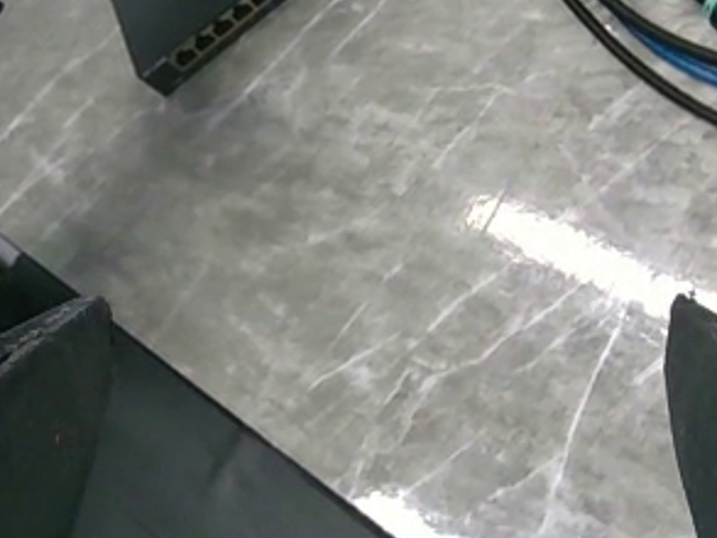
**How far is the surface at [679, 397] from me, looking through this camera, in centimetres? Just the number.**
14.0

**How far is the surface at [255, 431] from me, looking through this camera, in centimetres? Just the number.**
46.5

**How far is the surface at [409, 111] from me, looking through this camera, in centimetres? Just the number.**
48.3

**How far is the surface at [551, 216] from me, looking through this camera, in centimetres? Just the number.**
41.9

